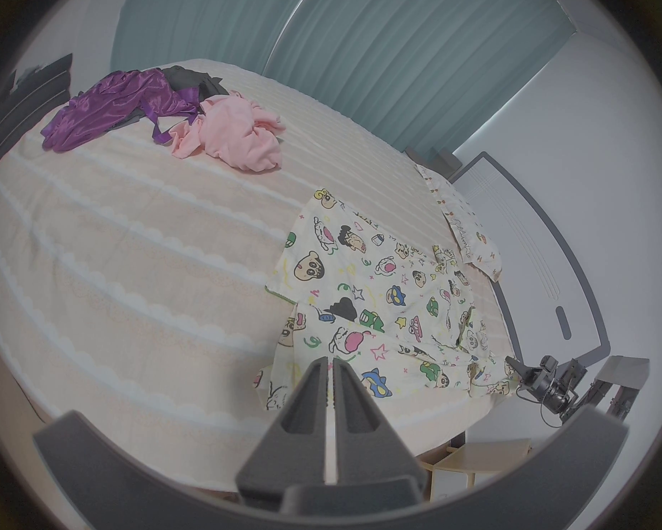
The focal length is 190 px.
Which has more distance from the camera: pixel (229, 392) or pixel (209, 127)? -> My answer is pixel (209, 127).
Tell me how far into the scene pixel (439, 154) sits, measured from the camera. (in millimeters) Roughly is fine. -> Looks like 1332 mm.
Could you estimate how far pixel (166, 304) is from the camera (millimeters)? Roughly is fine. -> Its depth is about 143 mm.
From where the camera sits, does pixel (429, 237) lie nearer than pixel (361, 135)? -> yes
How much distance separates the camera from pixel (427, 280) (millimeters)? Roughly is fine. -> Depth: 397 mm.
